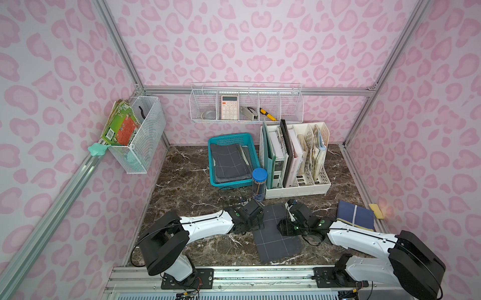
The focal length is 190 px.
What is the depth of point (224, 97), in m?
0.963
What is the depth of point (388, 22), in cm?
76.3
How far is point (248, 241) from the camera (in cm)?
84.8
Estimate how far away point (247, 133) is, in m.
1.206
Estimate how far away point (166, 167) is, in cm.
112.2
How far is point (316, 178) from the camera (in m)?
1.018
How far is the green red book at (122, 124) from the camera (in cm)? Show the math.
Opposite edges: (115, 144), (130, 105)
Physical size ≈ 17.0 cm
Size in pixels = √((130 - 115)² + (144 - 105)²) = 42 px
Distance = focal length · physical size / size in pixels = 190 · 17.0 / 42 = 76.9 cm
